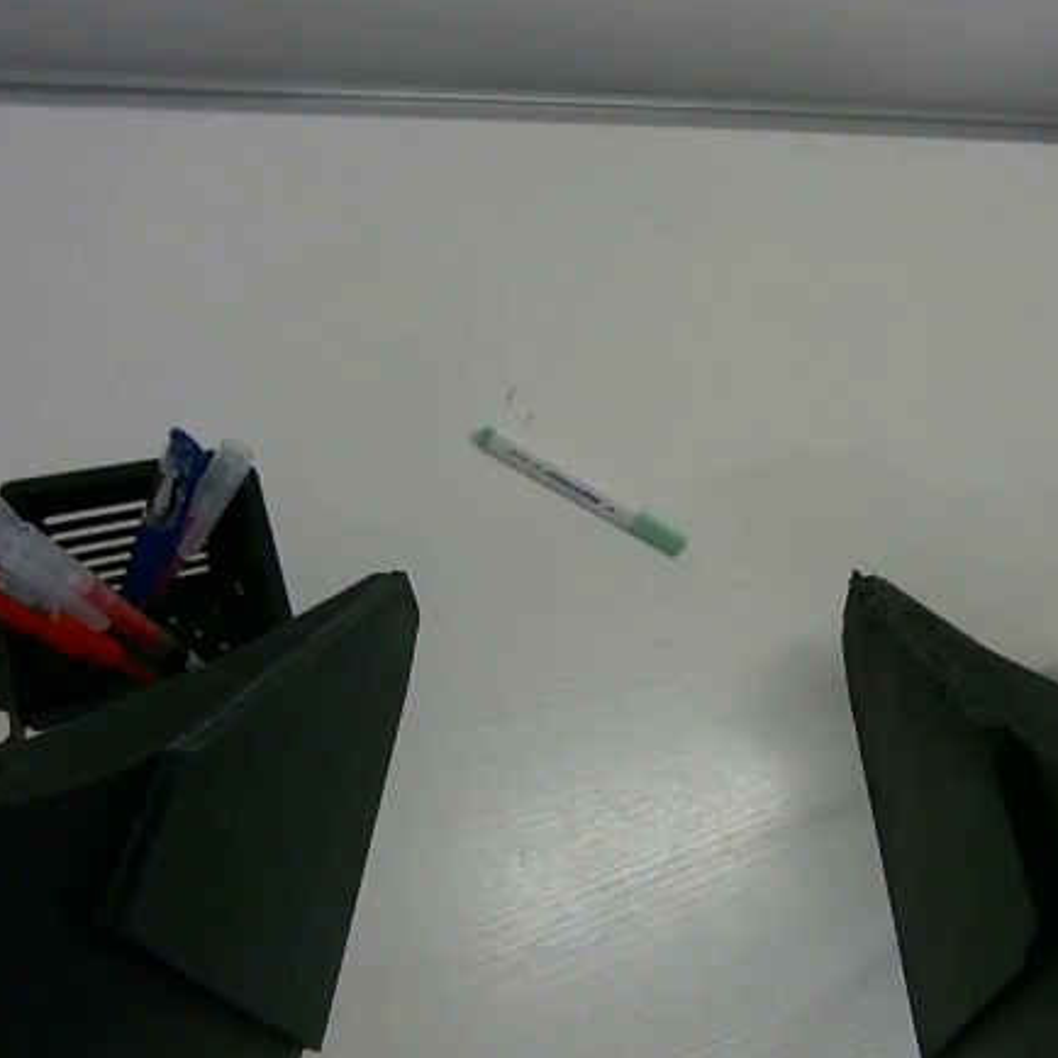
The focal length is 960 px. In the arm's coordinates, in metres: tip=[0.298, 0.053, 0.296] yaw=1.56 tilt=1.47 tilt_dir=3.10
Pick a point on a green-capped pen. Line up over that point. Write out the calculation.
Green-capped pen: at (581, 491)
Where the gripper would land: (431, 920)
Offset right in the picture: about 0.051 m
Offset up in the picture: about 0.210 m
Picture right, in the arm's axes = (cos(yaw), sin(yaw)) = (cos(1.56), sin(1.56)) = (0.011, 1.000)
Picture up, in the arm's axes = (-sin(yaw), cos(yaw)) = (-1.000, 0.011)
Move = offset right * picture right + offset up * picture up = 0.051 * (0.011, 1.000) + 0.210 * (-1.000, 0.011) = (-0.209, 0.053) m
New position = tip + move = (0.298, 0.053) + (-0.209, 0.053) = (0.089, 0.106) m
Distance to move = sqrt((-0.209)^2 + 0.053^2) = 0.216 m
Already lined up (within 0.02 m)? 0.216 >= 0.02, so no
